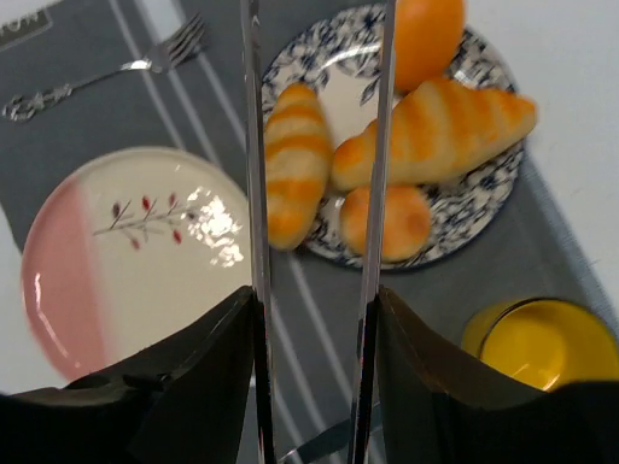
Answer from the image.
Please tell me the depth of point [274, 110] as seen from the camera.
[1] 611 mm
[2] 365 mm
2
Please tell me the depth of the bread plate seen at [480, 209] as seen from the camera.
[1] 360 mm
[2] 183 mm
1
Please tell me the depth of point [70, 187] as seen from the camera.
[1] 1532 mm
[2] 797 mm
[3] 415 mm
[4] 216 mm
3
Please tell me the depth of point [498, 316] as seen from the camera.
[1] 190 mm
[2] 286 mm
2
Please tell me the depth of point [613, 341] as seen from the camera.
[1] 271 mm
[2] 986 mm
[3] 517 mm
1
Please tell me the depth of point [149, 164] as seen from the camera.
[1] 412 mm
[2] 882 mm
1
